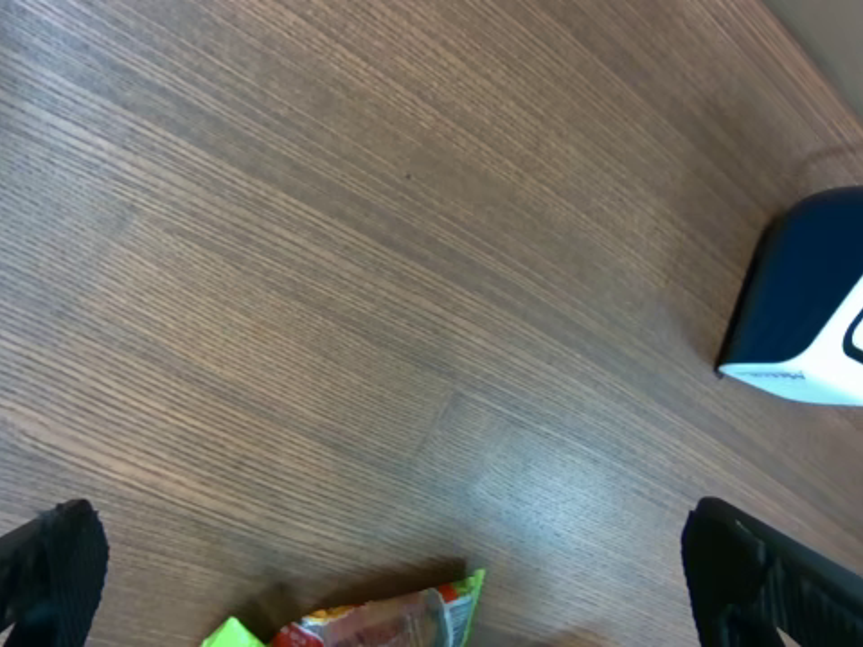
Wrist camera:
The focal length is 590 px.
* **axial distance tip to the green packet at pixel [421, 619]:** 11.2 centimetres
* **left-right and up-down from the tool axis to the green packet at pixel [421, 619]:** Right by 1.2 centimetres / down by 17.0 centimetres
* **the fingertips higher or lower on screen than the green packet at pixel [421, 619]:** Higher
